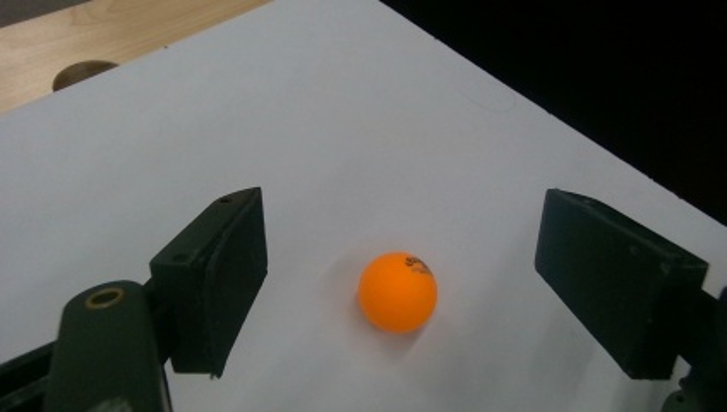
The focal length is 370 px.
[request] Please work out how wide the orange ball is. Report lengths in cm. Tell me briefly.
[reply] Close to 4.0 cm.
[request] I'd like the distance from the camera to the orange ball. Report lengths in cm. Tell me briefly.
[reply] Maybe 17.7 cm.
